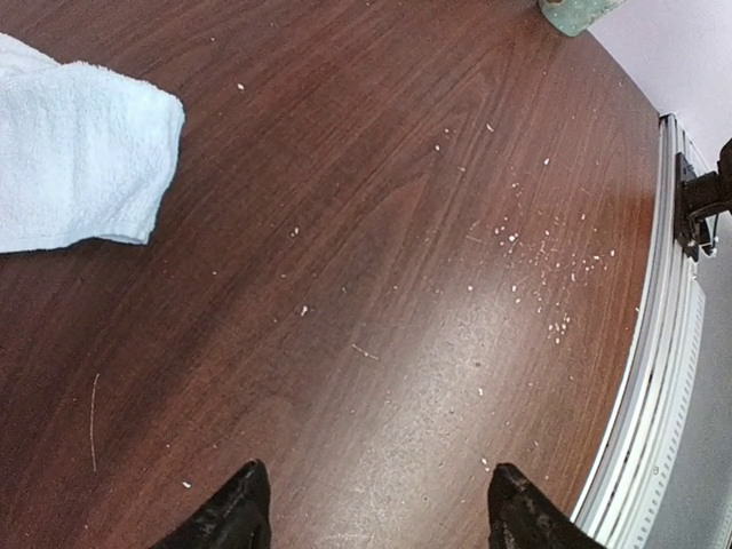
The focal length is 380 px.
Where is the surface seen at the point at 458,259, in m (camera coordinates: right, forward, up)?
(0.057, 0.265, 0.019)

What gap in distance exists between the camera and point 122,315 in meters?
0.179

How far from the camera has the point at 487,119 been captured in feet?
1.010

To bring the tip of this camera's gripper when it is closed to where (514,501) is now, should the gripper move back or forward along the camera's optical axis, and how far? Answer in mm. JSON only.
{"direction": "back", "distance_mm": 19}

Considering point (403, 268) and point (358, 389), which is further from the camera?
point (403, 268)

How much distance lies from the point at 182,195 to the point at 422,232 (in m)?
0.157

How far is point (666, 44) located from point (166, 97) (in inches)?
28.27

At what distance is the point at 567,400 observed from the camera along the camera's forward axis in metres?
0.282

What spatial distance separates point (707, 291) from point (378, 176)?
537mm

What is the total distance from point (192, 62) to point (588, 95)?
44.4 cm

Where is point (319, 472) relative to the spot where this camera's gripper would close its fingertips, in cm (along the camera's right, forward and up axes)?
(-3.4, 11.0, -5.5)

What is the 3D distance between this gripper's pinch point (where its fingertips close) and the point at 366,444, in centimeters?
13.0

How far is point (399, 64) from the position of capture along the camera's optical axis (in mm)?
284

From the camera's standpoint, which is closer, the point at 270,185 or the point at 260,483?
the point at 260,483

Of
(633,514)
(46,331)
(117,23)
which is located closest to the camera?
(46,331)

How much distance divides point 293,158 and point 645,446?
431 millimetres

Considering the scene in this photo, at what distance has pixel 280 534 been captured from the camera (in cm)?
18.6

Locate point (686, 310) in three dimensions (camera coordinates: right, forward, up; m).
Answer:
(0.407, 0.390, -0.032)

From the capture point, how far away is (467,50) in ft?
1.055

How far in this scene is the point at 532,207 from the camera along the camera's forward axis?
0.305m

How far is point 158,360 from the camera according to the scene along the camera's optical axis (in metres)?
0.183

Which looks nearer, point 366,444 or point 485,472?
point 366,444

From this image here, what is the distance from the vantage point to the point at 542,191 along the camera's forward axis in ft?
1.033

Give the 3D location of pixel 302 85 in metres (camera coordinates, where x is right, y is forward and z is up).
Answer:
(-0.053, 0.246, 0.144)

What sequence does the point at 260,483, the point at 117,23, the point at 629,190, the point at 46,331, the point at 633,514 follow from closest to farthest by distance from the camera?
the point at 260,483
the point at 46,331
the point at 117,23
the point at 633,514
the point at 629,190

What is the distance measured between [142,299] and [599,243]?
1.261 feet

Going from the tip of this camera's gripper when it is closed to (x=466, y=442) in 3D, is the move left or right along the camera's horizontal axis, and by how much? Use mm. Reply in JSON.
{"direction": "right", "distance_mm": 60}
